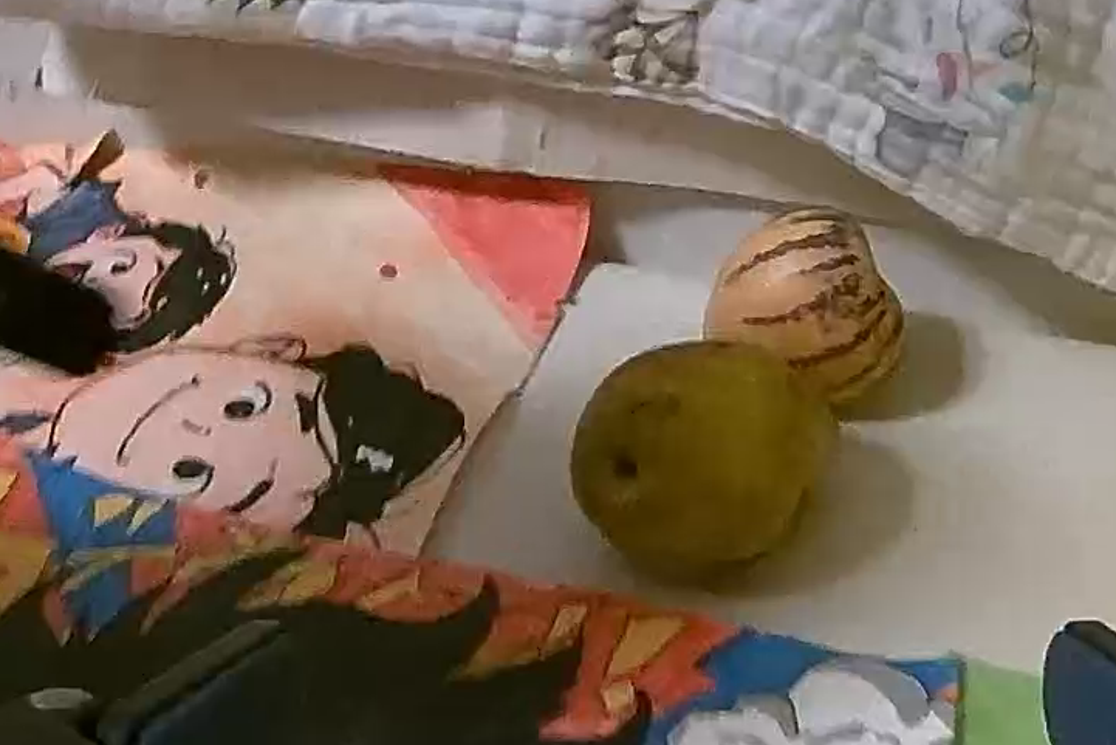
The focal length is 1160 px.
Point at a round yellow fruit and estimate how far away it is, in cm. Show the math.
Pixel: (701, 449)
Edge pixels: (610, 542), (786, 366)
Size in pixels = √((786 - 610)² + (542 - 366)²) = 249 px
True size ≈ 5.4 cm
Distance from the camera = focal length × true size / size in pixels = 1160 × 5.4 / 249 = 25.2 cm
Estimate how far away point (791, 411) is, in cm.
25.2
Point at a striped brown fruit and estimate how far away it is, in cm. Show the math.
Pixel: (804, 288)
Edge pixels: (733, 251), (902, 345)
Size in pixels = √((902 - 733)² + (345 - 251)²) = 193 px
True size ≈ 5.1 cm
Distance from the camera = focal length × true size / size in pixels = 1160 × 5.1 / 193 = 30.7 cm
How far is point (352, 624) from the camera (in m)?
0.244
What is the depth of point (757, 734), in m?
0.229
